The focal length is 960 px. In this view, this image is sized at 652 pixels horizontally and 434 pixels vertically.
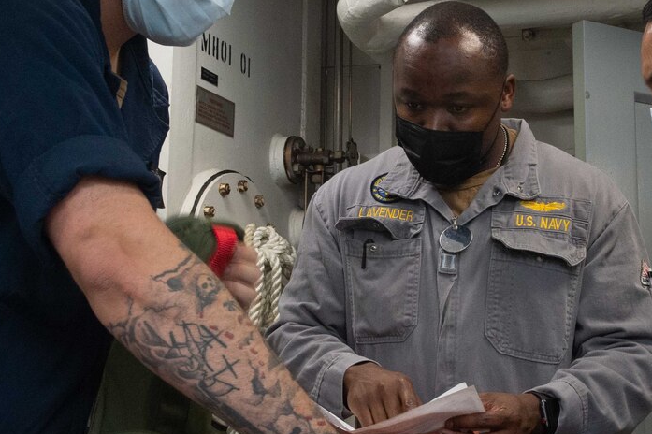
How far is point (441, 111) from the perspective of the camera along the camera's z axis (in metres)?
2.24

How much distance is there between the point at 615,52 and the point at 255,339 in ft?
9.25

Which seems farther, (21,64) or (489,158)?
(489,158)

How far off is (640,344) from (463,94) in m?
0.69

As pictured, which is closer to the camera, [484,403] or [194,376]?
[194,376]

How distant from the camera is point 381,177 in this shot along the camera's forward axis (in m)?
2.39

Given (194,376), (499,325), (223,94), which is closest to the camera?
(194,376)

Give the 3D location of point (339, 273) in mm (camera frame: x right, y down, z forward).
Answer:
(34, 138, 2352)

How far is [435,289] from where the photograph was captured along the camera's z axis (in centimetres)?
221

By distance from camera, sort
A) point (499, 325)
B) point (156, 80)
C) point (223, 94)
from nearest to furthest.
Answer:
point (156, 80) → point (499, 325) → point (223, 94)

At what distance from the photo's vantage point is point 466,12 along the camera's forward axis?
7.68 feet

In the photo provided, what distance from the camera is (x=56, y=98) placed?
112cm

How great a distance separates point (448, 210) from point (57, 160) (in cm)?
132

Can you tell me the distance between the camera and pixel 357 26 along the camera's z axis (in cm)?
391

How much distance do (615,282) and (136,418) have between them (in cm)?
129

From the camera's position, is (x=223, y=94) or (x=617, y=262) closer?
(x=617, y=262)

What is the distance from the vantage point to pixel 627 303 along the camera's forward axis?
2107mm

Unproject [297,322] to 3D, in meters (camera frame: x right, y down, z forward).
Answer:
(-0.07, 0.25, 2.34)

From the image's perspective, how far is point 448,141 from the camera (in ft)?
7.27

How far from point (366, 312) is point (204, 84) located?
1.51 meters

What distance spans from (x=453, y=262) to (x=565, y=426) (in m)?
0.48

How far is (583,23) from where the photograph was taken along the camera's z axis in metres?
3.51

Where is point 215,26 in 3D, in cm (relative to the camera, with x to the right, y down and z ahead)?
(-41, -71, 362)
